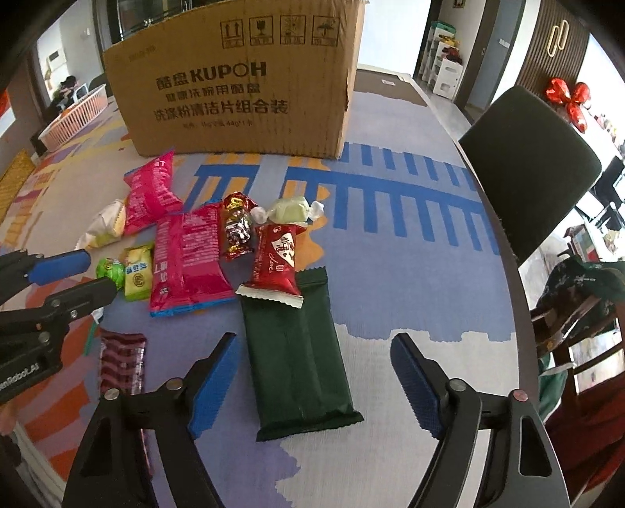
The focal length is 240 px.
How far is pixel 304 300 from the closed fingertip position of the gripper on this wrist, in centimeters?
2.1

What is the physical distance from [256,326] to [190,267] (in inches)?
2.13

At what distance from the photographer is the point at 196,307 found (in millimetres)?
129

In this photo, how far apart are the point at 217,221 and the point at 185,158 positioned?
12.2cm

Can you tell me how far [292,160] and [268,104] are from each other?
0.194 ft

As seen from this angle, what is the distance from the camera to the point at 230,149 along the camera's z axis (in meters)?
0.199

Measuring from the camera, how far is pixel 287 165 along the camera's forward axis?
0.198 meters

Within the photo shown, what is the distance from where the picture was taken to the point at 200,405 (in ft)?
0.211

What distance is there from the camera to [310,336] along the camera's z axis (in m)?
0.120

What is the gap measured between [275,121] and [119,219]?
14.8 cm

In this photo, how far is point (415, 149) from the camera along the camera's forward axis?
227mm

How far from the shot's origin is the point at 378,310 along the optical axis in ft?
0.459

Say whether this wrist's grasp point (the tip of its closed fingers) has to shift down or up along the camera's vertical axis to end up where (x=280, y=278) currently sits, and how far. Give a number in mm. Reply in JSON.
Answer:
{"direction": "up", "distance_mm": 32}

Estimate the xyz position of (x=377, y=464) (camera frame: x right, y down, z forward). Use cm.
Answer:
(3.3, 10.6, 9.6)

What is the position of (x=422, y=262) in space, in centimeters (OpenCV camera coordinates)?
(7.4, -0.5, 15.8)

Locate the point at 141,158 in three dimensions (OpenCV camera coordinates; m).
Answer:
(-0.206, -0.130, 0.207)

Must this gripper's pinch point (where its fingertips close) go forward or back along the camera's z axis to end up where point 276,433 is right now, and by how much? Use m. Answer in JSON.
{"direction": "back", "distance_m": 0.033}

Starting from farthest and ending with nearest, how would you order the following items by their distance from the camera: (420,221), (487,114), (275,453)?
(487,114), (420,221), (275,453)

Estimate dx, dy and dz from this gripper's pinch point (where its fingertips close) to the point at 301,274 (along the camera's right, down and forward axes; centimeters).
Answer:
(-1.0, -3.4, 1.1)

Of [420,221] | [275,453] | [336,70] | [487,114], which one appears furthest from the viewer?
[487,114]

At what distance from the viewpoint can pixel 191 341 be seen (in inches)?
4.87

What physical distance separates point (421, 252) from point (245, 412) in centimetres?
15.4

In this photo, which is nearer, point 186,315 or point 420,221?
point 186,315

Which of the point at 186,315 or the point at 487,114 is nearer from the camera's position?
the point at 186,315

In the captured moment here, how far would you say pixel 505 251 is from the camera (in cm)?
16.7

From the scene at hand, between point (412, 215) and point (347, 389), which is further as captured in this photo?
point (412, 215)

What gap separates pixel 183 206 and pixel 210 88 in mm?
101
